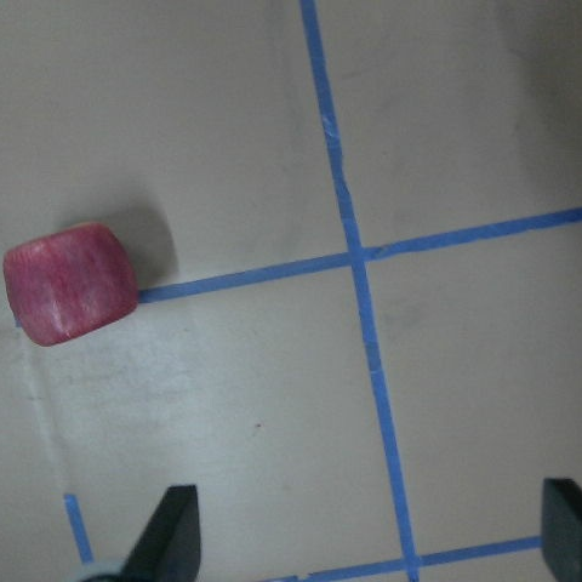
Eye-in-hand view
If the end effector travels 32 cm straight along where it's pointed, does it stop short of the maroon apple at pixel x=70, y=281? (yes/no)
no
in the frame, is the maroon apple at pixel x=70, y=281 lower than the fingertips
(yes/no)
no
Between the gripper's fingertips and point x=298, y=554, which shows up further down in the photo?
point x=298, y=554
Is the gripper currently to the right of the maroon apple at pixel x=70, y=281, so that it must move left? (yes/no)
yes
